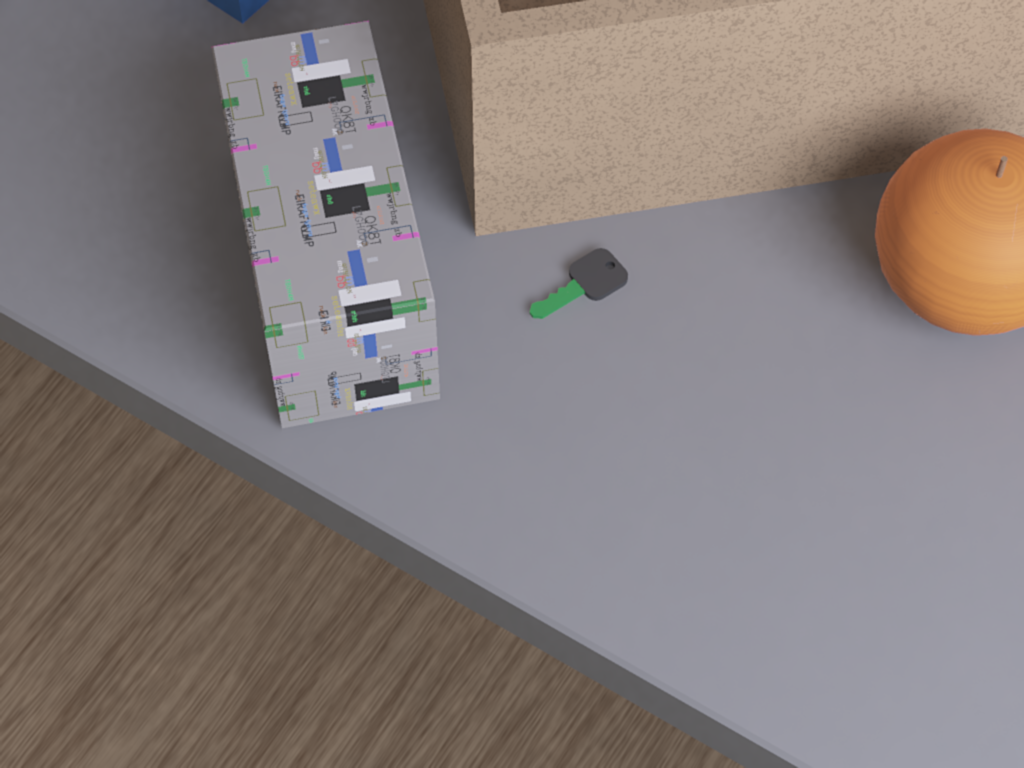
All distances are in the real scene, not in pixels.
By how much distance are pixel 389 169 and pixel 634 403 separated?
0.133 meters

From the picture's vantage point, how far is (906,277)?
822mm

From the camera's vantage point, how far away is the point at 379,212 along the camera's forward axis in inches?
31.54

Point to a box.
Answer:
(328, 224)

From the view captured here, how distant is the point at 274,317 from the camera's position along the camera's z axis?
2.549 ft

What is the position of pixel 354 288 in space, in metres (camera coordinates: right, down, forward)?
(-0.058, -0.035, 0.784)

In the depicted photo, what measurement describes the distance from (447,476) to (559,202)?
12.8 centimetres

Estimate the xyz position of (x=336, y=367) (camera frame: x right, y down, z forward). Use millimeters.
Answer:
(-66, -6, 806)

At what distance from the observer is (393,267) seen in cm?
78.8

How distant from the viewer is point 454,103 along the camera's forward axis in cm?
88.2

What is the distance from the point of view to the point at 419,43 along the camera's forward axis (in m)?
0.936

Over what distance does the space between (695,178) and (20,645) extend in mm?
788

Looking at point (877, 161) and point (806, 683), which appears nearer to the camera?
point (806, 683)

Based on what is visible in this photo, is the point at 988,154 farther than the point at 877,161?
No

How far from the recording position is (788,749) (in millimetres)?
767

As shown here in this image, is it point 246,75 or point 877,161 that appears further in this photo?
point 877,161

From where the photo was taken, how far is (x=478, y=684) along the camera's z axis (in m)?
1.476

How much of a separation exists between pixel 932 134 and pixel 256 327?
0.945ft
